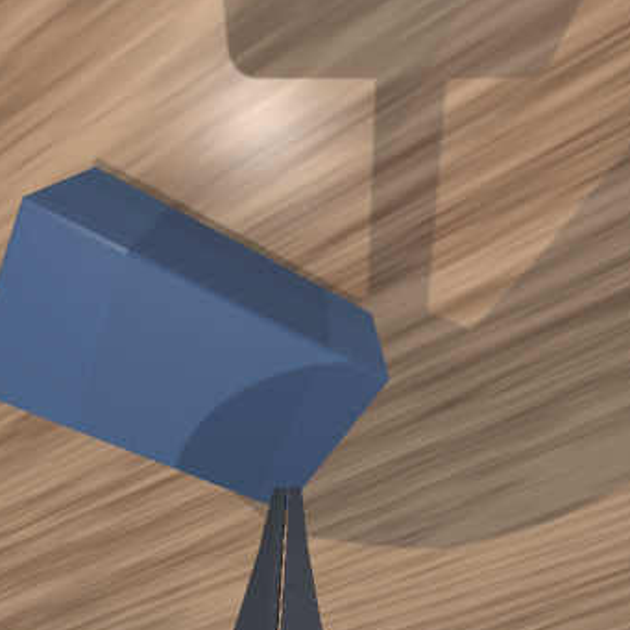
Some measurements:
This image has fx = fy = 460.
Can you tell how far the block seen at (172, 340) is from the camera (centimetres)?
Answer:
12.1 centimetres
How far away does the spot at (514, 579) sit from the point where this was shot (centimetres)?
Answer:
23.9 centimetres
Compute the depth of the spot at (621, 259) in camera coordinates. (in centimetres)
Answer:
15.7 centimetres
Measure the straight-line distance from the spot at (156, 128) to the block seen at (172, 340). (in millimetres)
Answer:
65 millimetres
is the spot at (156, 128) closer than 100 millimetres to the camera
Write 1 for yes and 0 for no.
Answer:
0
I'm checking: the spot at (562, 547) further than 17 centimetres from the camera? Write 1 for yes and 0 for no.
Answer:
1
